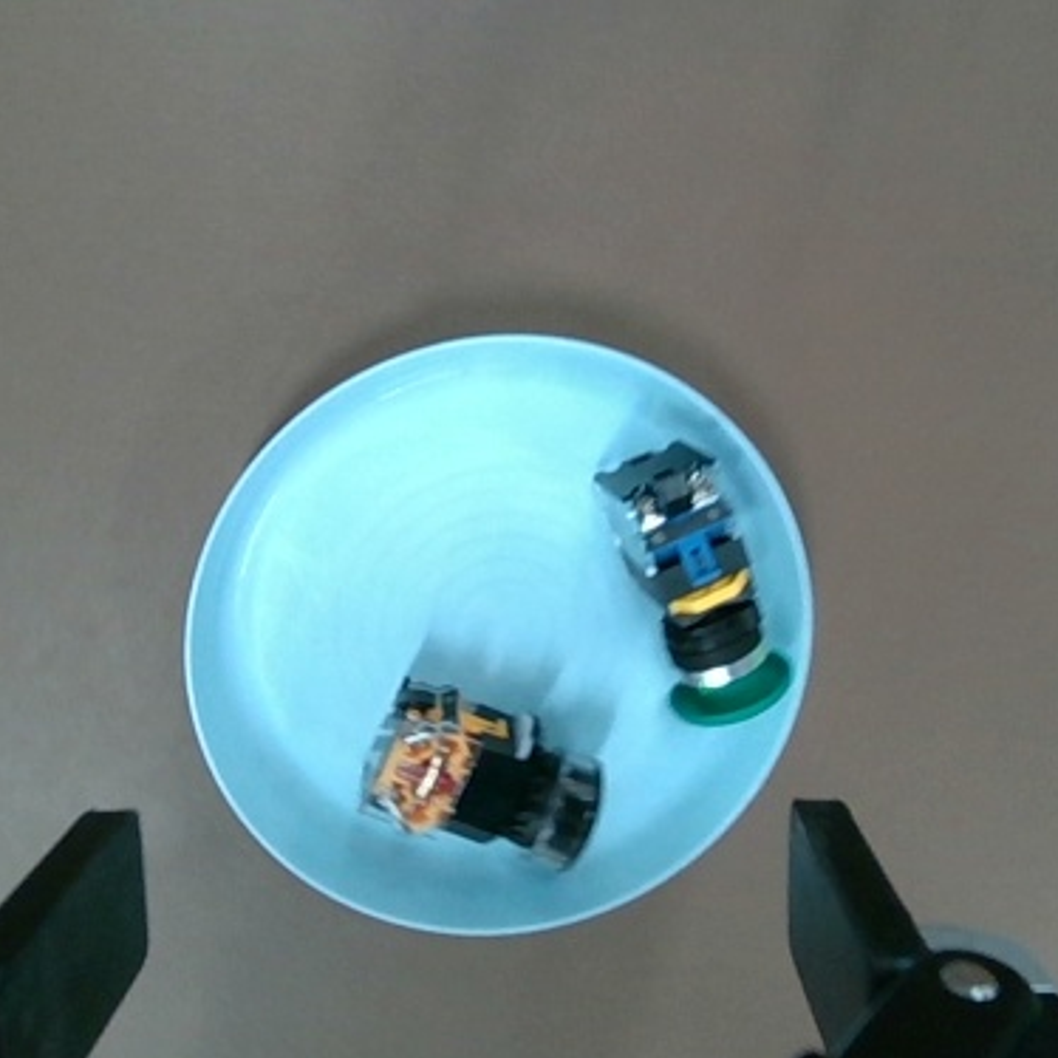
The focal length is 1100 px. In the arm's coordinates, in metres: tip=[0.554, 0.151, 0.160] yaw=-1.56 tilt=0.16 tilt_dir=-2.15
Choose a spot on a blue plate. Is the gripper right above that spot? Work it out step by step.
Blue plate: pixel (414, 530)
Where the gripper would land: (430, 526)
Gap right in the image ~ -0.005 m
Gap up in the image ~ -0.001 m
Image right, in the arm's axes = (cos(yaw), sin(yaw)) = (cos(-1.56), sin(-1.56)) = (0.011, -1.000)
Image up, in the arm's axes = (-sin(yaw), cos(yaw)) = (1.000, 0.011)
Move = gap right * image right + gap up * image up = -0.005 * (0.011, -1.000) + (-0.001) * (1.000, 0.011) = (-0.001, 0.005) m
Goal = tip + move = (0.554, 0.151) + (-0.001, 0.005) = (0.553, 0.156) m
Distance to move = sqrt((-0.001)**2 + 0.005**2) = 0.005 m
Lined up (within 0.02 m)? 0.005 < 0.02, so yes
